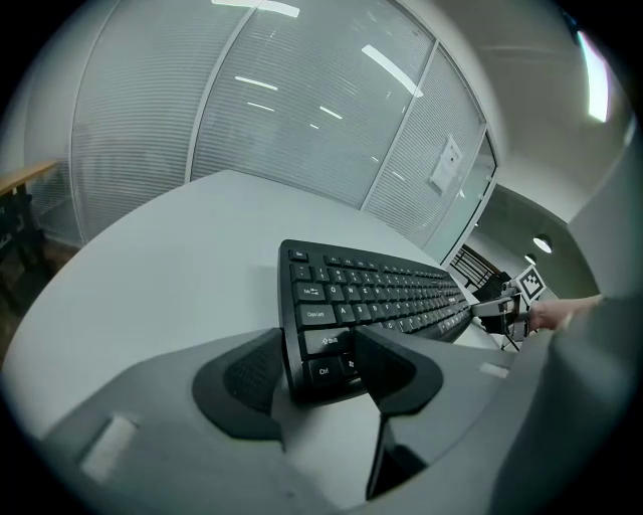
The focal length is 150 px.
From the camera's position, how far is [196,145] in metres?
0.485

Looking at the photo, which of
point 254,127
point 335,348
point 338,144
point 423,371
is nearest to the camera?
point 423,371

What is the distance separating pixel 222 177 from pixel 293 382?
0.621 meters

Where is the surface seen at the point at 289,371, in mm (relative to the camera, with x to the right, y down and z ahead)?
(-19, 71, 78)

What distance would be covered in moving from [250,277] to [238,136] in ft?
2.439

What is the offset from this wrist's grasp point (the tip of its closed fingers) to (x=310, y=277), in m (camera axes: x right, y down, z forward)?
(-0.016, -0.035, 0.011)

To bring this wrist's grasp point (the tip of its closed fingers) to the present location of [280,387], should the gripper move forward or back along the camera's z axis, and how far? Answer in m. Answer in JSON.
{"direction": "back", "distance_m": 0.034}

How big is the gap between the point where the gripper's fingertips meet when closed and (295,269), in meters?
0.051

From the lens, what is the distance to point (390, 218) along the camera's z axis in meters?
1.124

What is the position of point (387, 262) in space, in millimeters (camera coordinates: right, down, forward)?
(73, 8, 159)

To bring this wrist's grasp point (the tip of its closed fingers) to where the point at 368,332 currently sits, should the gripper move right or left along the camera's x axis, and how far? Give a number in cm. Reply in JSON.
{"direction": "right", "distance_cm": 2.0}

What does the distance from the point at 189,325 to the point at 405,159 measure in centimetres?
125.5

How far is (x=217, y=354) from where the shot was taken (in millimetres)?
49

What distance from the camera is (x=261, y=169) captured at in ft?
2.184

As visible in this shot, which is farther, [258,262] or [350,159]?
[350,159]

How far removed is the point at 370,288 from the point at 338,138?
0.853 meters

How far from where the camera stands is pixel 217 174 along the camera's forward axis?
47.1 cm

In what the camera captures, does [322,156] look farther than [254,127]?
Yes

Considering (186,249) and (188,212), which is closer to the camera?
(186,249)

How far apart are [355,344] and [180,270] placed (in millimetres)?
176

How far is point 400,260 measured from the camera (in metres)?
0.174

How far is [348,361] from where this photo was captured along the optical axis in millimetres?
91

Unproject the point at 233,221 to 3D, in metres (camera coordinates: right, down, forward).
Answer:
(-0.154, -0.059, 0.244)

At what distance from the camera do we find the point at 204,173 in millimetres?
578

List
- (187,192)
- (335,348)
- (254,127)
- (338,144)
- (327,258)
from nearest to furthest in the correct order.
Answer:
1. (335,348)
2. (327,258)
3. (187,192)
4. (254,127)
5. (338,144)

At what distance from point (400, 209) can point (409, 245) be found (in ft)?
1.885

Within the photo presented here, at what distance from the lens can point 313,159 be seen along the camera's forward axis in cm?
71.8
